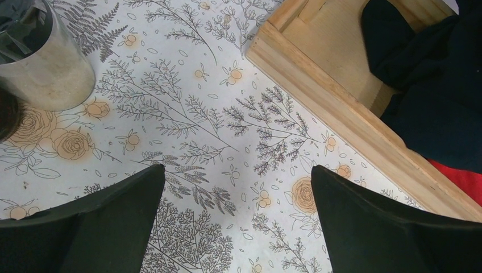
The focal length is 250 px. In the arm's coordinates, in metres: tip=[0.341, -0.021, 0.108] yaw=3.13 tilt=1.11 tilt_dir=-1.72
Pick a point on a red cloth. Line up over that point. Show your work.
Red cloth: at (467, 179)
Spot straight below the gripper: (210, 179)
Offset right in the image: about 0.316 m
Offset up in the image: about 0.005 m
Image right, in the arm's axes = (cos(yaw), sin(yaw)) = (cos(3.13), sin(3.13)) = (-1.000, 0.012)
Image up, in the arm's axes = (-sin(yaw), cos(yaw)) = (-0.012, -1.000)
Move = offset right * image right + offset up * image up = 0.316 * (-1.000, 0.012) + 0.005 * (-0.012, -1.000) = (-0.316, -0.001) m
Target = tip + move = (0.341, -0.021) + (-0.316, -0.001) = (0.025, -0.022) m
Length of the move = sqrt((-0.316)^2 + (-0.001)^2) = 0.316 m
Lined up to begin with (within 0.02 m)? 0.316 >= 0.02, so no
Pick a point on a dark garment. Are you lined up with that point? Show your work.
Dark garment: at (427, 62)
Spot straight below the gripper: (210, 179)
Offset right in the image: about 0.230 m
Offset up in the image: about 0.131 m
Image right, in the arm's axes = (cos(yaw), sin(yaw)) = (cos(3.13), sin(3.13)) = (-1.000, 0.012)
Image up, in the arm's axes = (-sin(yaw), cos(yaw)) = (-0.012, -1.000)
Move = offset right * image right + offset up * image up = 0.230 * (-1.000, 0.012) + 0.131 * (-0.012, -1.000) = (-0.232, -0.128) m
Target = tip + move = (0.341, -0.021) + (-0.232, -0.128) = (0.109, -0.149) m
Length of the move = sqrt((-0.232)^2 + (-0.128)^2) = 0.265 m
Lined up (within 0.02 m)? 0.265 >= 0.02, so no
